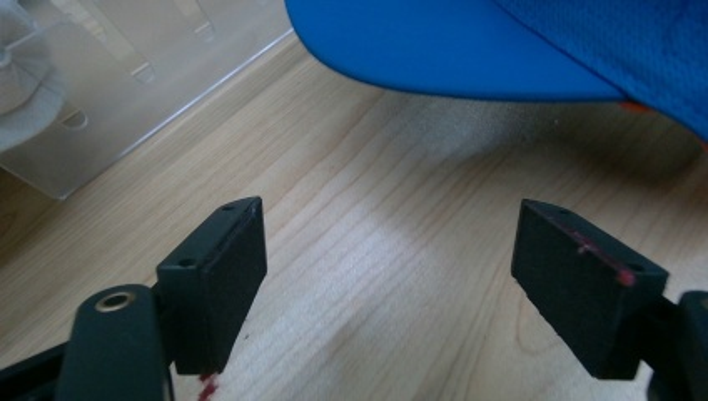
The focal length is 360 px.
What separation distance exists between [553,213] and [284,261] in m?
0.132

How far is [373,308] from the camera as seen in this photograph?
176mm

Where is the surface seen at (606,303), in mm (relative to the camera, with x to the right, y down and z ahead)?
(50, 20, 71)

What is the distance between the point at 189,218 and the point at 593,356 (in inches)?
7.76

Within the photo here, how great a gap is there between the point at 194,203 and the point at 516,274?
17.9cm

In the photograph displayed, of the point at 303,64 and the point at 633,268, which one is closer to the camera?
the point at 633,268

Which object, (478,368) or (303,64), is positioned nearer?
(478,368)

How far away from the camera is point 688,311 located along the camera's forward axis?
62mm

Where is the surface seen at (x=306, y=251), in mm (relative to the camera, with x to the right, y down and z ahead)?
(-26, 27, 195)

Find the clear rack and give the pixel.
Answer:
(152, 50)

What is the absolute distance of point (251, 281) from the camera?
0.088 metres

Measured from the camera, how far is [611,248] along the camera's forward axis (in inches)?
2.99

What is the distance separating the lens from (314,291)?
177mm

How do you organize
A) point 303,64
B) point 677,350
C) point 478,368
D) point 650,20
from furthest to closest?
point 303,64, point 478,368, point 650,20, point 677,350

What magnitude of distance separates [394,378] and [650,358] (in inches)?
4.07

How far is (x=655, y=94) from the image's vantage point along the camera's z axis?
0.389 ft

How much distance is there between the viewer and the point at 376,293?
18.3cm

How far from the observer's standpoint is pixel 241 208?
0.302ft
